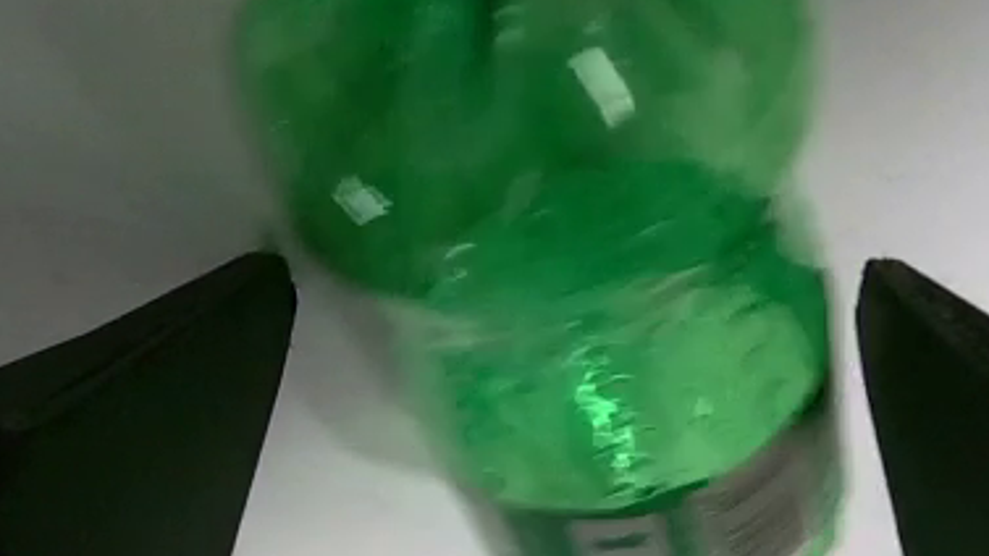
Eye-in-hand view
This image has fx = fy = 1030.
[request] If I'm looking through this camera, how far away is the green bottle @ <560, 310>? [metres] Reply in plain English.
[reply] 0.109 m or so.
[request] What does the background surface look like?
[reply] A plain, pale grey surface.
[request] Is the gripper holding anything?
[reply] No, its dark fingers are open on either side of a green bottle, with no clear contact.
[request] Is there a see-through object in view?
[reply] Yes, there is a see-through green bottle.
